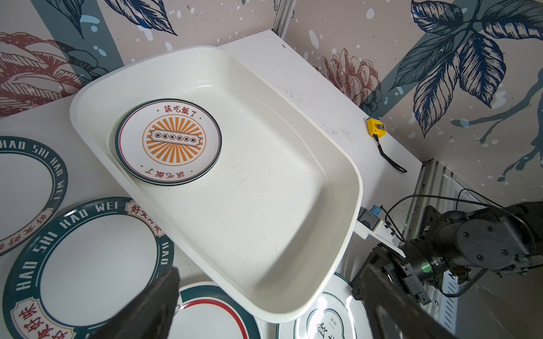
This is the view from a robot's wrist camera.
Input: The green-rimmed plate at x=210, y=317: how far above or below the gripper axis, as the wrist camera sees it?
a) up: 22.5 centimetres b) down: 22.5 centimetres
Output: b
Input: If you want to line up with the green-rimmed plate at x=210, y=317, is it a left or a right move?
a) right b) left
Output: b
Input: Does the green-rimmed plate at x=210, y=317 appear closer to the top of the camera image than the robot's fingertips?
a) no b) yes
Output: a
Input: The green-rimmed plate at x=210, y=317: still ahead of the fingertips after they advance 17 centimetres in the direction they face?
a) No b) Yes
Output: a
